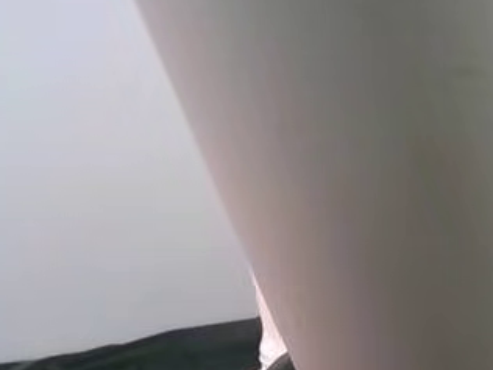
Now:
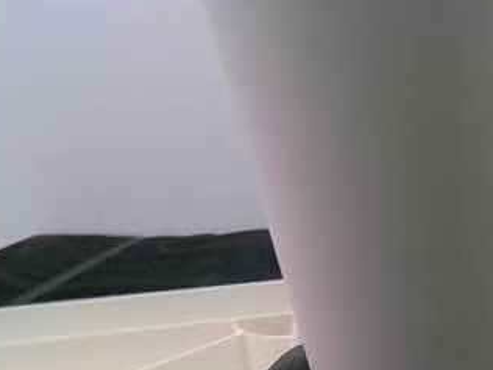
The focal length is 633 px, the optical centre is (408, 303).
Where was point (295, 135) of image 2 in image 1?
moved
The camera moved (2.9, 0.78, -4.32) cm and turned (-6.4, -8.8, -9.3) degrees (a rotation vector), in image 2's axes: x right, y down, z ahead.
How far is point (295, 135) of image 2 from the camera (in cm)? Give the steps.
Same point in image 1: it moved, so can't triangulate
Depth ≈ 5.5 cm
